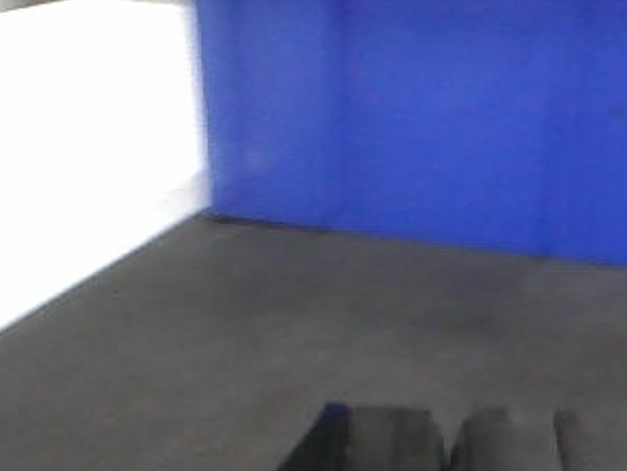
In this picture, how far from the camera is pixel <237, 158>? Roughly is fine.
Its depth is about 62 cm.
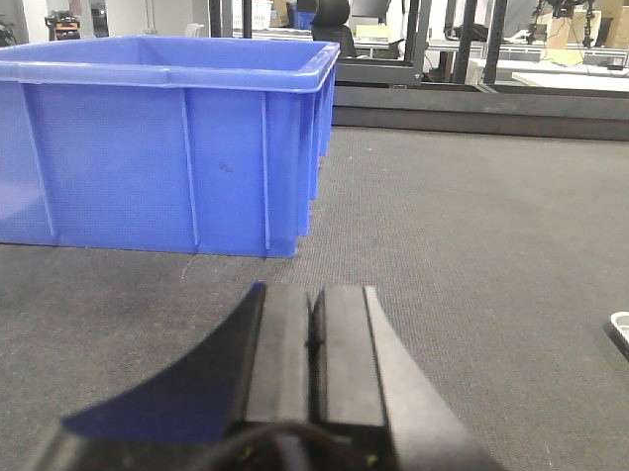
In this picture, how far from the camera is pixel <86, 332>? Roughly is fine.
Its depth is about 34 cm.
